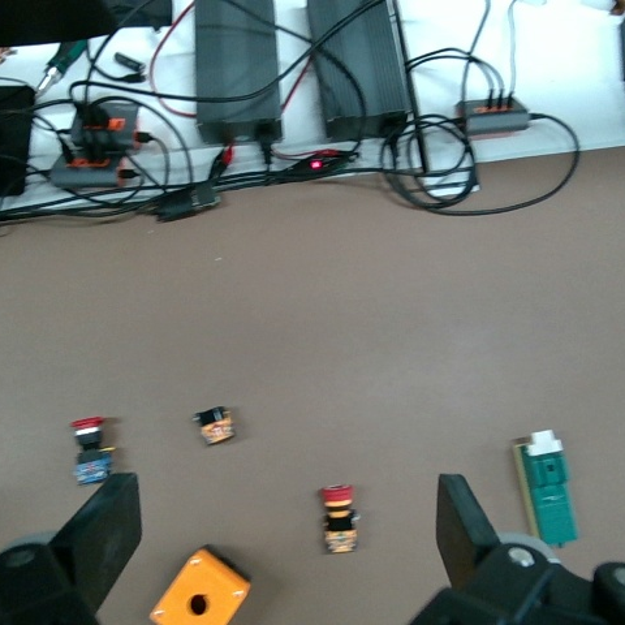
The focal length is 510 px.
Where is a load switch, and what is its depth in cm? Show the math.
Pixel: (547, 487)
Edge pixels: (536, 433), (555, 546)
Apparent size = √((555 − 536)² + (546 − 433)²) = 115 px
Actual size ≈ 13.6 cm
Depth = focal length × actual size ÷ apparent size = 510 × 13.6 ÷ 115 = 60.3 cm
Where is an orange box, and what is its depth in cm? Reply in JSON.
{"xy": [198, 602], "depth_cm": 55.2}
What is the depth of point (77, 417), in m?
0.648
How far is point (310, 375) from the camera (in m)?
0.666
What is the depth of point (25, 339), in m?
0.669
